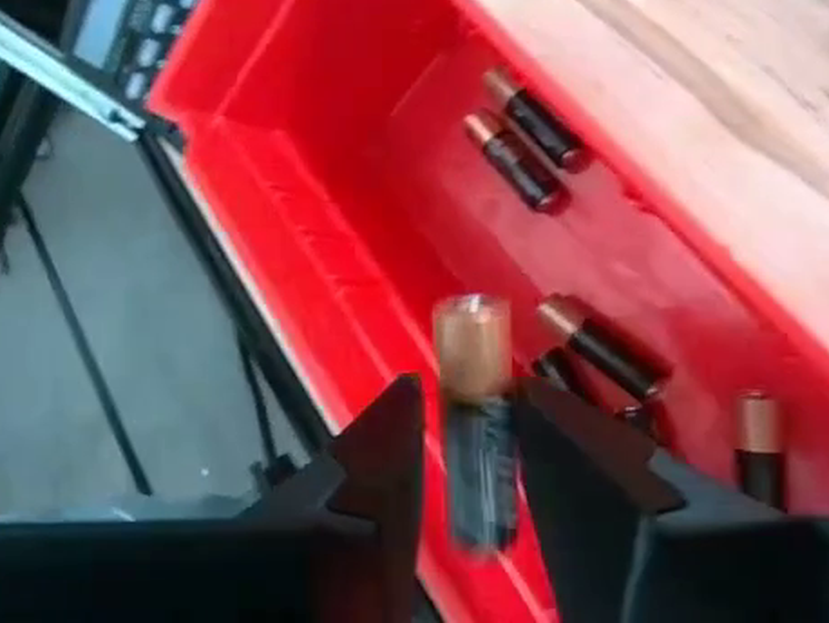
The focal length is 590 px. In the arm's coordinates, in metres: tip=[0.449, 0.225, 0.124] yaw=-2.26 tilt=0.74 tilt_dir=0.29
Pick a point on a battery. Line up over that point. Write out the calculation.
Battery: at (469, 363)
Where the gripper would land: (479, 397)
Error right in the picture ≈ 0.002 m
Error up in the picture ≈ 0.007 m
Picture right, in the arm's axes = (cos(yaw), sin(yaw)) = (cos(-2.26), sin(-2.26)) = (-0.636, -0.772)
Picture up, in the arm's axes = (-sin(yaw), cos(yaw)) = (0.772, -0.636)
Move = error right × picture right + error up × picture up = 0.002 × (-0.636, -0.772) + 0.007 × (0.772, -0.636) = (0.004, -0.006) m
Target = tip + move = (0.449, 0.225) + (0.004, -0.006) = (0.453, 0.219) m
Distance to move = √(0.004² + (-0.006)²) = 0.007 m
Already lined up (within 0.02 m)? 0.007 < 0.02, so yes
